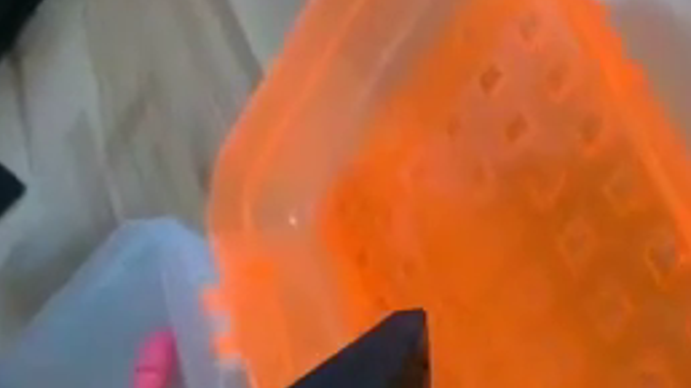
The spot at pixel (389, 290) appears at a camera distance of 0.215 m.
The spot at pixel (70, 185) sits 0.382 m from the camera.
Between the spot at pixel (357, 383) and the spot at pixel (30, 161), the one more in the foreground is the spot at pixel (357, 383).
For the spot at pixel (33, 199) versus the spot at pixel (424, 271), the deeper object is the spot at pixel (33, 199).
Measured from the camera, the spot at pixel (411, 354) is 0.091 m away.
